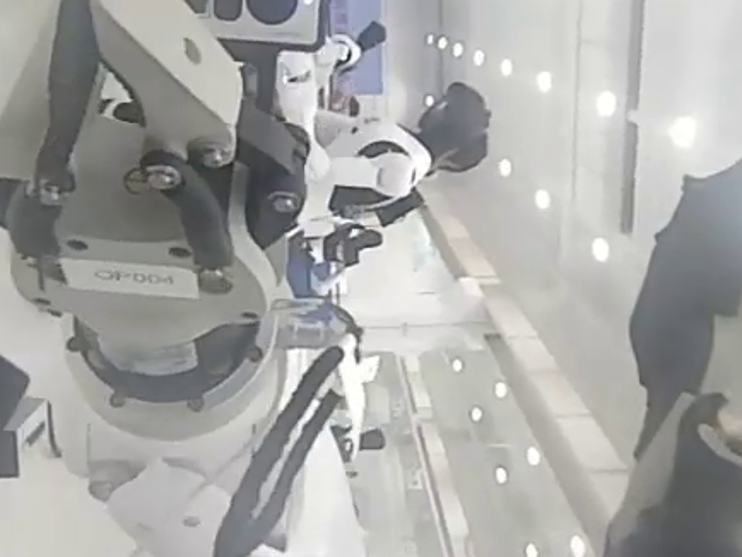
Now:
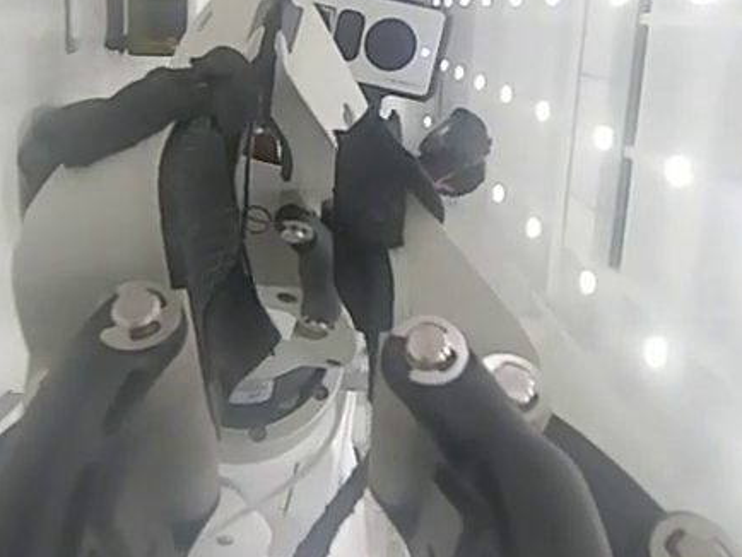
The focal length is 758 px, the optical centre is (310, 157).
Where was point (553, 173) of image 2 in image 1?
[558, 143]
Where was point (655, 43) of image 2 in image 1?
[653, 5]
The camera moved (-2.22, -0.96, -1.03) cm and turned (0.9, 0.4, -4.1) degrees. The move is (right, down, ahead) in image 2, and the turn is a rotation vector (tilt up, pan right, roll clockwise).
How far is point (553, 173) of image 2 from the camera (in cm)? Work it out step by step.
Same point in image 1: (558, 143)
Lens distortion: small
Corrected for the turn = (558, 143) rotated by (-0.9, -0.4, 4.1) degrees = (552, 172)
Disparity in x = 552 - 553 = -1 px, too small to triangulate
Depth ≈ 716.0 cm
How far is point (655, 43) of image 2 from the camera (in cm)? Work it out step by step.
Same point in image 1: (653, 5)
Lens distortion: small
Corrected for the turn = (653, 5) rotated by (-0.9, -0.4, 4.1) degrees = (655, 42)
Disparity in y = 42 - 43 = -1 px, too small to triangulate
Depth ≈ 620.9 cm
